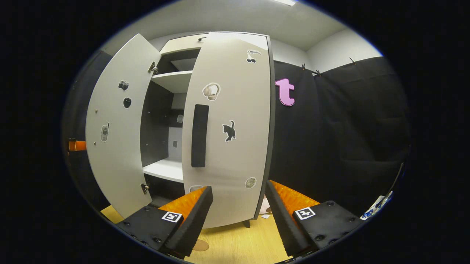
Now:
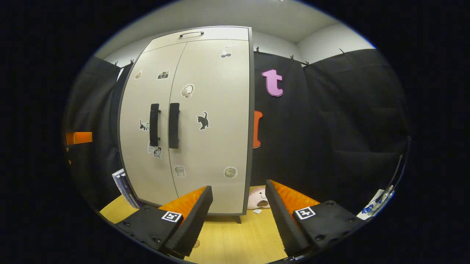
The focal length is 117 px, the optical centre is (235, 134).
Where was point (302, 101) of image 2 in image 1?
[313, 110]
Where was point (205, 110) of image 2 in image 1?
[231, 118]
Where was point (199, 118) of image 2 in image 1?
[226, 127]
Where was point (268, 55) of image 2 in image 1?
[280, 64]
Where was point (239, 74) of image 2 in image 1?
[262, 86]
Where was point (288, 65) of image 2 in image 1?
[300, 73]
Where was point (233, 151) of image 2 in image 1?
[253, 161]
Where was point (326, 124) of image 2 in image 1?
[334, 134]
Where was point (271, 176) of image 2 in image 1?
hidden
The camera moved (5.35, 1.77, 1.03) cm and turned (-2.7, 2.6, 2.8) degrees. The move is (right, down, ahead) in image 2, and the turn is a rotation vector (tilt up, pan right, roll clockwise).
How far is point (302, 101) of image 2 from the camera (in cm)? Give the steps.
Match in image 1: (313, 110)
Lens distortion: too large to triangulate
Estimated depth ≈ 91.3 cm
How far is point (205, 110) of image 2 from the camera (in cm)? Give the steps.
Match in image 1: (231, 118)
Lens distortion: too large to triangulate
Estimated depth ≈ 34.1 cm
